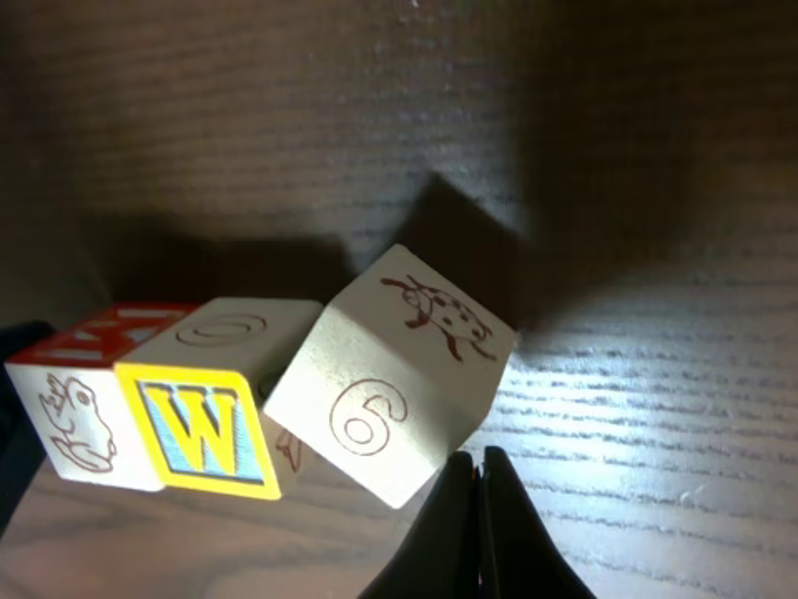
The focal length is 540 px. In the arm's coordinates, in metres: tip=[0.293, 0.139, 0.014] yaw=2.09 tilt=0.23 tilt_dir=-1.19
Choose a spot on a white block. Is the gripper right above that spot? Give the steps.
White block: pixel (381, 398)
Going straight down, the gripper lands at: (495, 411)
Gap right in the image ≈ -0.014 m
Gap up in the image ≈ 0.020 m
Image right, in the arm's axes = (cos(yaw), sin(yaw)) = (cos(2.09), sin(2.09)) = (-0.496, 0.868)
Image up, in the arm's axes = (-sin(yaw), cos(yaw)) = (-0.868, -0.496)
Move = gap right · image right + gap up · image up = -0.014 · (-0.496, 0.868) + 0.020 · (-0.868, -0.496) = (-0.010, -0.022) m
Target = tip + move = (0.293, 0.139) + (-0.010, -0.022) = (0.283, 0.117) m
Distance to move = √((-0.010)² + (-0.022)²) = 0.024 m
Lined up (within 0.02 m)? 0.024 ≥ 0.02, so no
